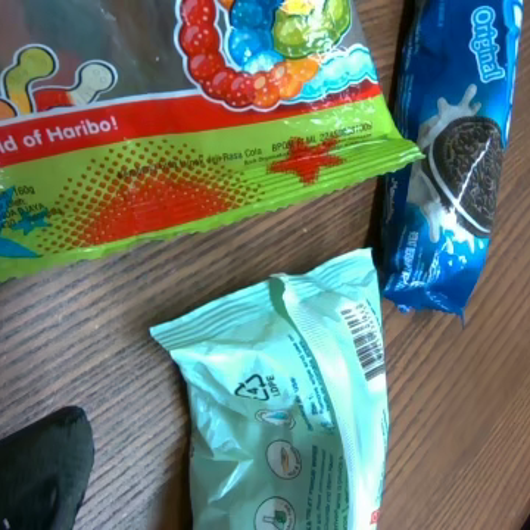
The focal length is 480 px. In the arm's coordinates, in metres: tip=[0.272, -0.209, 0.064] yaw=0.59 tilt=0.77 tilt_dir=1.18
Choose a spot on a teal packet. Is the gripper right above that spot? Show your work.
Teal packet: at (278, 351)
Going straight down, the gripper lands at: (236, 384)
Gap right in the image ≈ 0.011 m
Gap up in the image ≈ 0.008 m
Image right, in the arm's axes = (cos(yaw), sin(yaw)) = (cos(0.59), sin(0.59)) = (0.831, 0.556)
Image up, in the arm's axes = (-sin(yaw), cos(yaw)) = (-0.556, 0.831)
Move = gap right × image right + gap up × image up = 0.011 × (0.831, 0.556) + 0.008 × (-0.556, 0.831) = (0.005, 0.013) m
New position = tip + move = (0.272, -0.209) + (0.005, 0.013) = (0.277, -0.196) m
Distance to move = √(0.005² + 0.013²) = 0.014 m
Lined up (within 0.02 m)? 0.014 < 0.02, so yes
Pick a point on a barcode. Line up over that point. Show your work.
Barcode: at (357, 315)
Going straight down, the gripper lands at: (236, 384)
Gap right in the image ≈ 0.046 m
Gap up in the image ≈ 0.014 m
Image right, in the arm's axes = (cos(yaw), sin(yaw)) = (cos(0.59), sin(0.59)) = (0.831, 0.556)
Image up, in the arm's axes = (-sin(yaw), cos(yaw)) = (-0.556, 0.831)
Move = gap right × image right + gap up × image up = 0.046 × (0.831, 0.556) + 0.014 × (-0.556, 0.831) = (0.030, 0.037) m
New position = tip + move = (0.272, -0.209) + (0.030, 0.037) = (0.302, -0.172) m
Distance to move = √(0.030² + 0.037²) = 0.048 m
Lined up already (within 0.02 m)? 0.048 ≥ 0.02, so no
